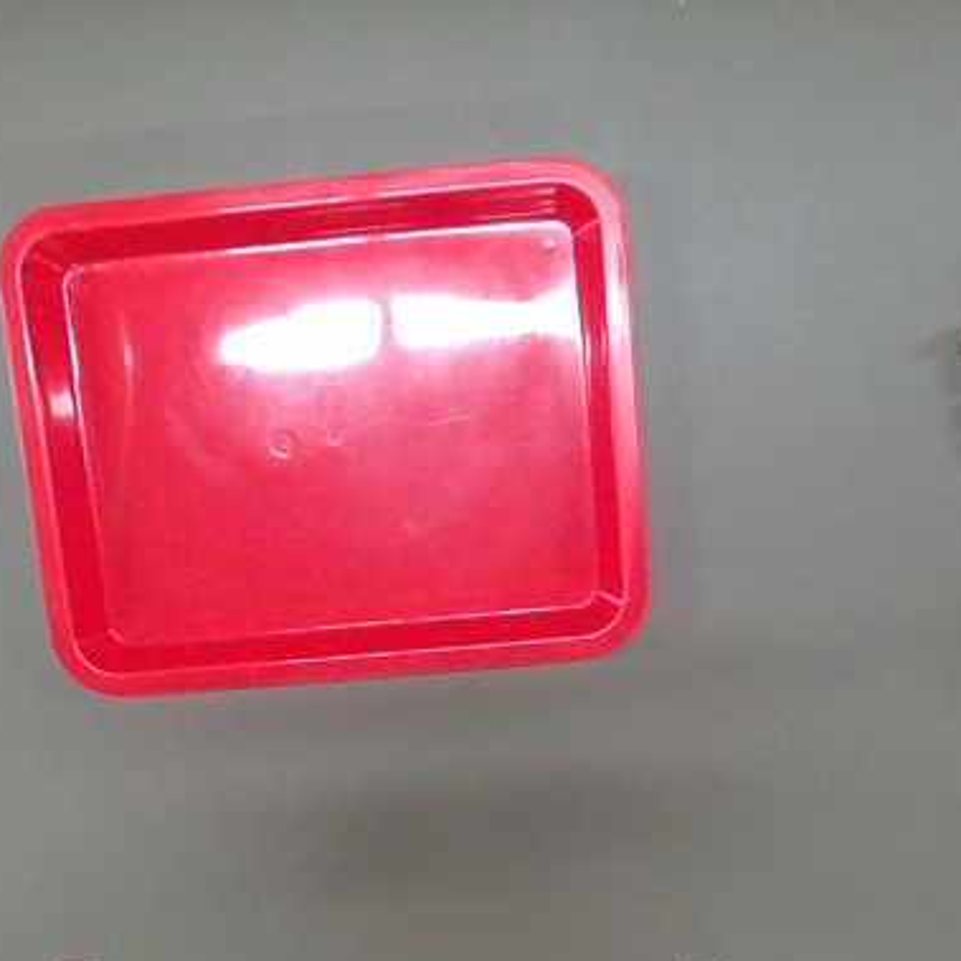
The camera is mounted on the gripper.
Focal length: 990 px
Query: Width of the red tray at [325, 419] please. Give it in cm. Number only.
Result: 33.1
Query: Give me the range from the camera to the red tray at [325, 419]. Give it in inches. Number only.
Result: 21.7
